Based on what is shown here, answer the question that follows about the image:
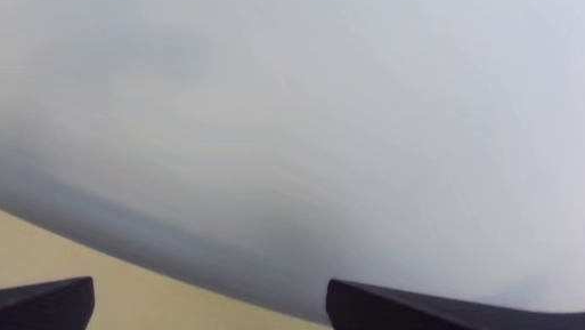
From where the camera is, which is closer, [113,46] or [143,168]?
[113,46]

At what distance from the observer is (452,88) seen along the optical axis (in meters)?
0.395

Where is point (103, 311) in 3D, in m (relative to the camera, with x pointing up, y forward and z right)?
(-0.150, 0.348, -0.189)

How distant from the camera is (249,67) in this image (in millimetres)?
380

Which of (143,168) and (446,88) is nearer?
(446,88)

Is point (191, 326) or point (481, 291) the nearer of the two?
point (191, 326)

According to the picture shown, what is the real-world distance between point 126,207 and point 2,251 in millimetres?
214

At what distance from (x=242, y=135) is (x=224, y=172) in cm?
6.6

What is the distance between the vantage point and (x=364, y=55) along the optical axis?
37.1 centimetres

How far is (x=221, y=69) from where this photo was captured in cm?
38.0

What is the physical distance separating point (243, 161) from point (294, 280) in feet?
0.932

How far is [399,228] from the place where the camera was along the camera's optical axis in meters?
0.558

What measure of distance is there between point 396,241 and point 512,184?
198mm

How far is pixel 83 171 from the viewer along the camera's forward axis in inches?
18.61

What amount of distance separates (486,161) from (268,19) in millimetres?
321

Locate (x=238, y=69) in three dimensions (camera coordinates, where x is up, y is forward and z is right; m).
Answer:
(0.095, 0.380, -0.051)

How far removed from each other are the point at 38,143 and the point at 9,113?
5.7cm

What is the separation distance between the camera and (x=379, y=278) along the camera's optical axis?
2.145ft

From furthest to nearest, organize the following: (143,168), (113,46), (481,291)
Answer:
(481,291), (143,168), (113,46)

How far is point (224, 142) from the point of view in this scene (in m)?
0.445

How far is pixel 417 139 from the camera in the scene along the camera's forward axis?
1.459ft

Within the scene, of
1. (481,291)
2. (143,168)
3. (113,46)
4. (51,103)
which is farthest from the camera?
(481,291)

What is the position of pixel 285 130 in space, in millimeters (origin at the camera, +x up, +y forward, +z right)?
(38, 436, -7)
